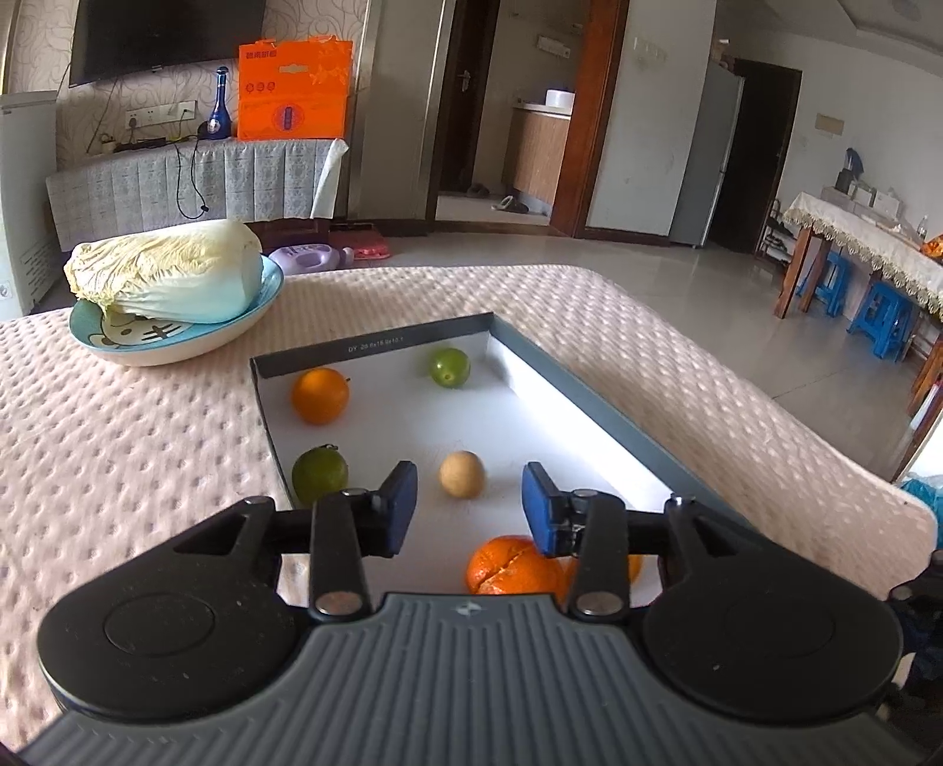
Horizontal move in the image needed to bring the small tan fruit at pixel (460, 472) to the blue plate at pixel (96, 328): left.
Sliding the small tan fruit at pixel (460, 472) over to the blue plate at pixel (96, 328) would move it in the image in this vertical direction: up.
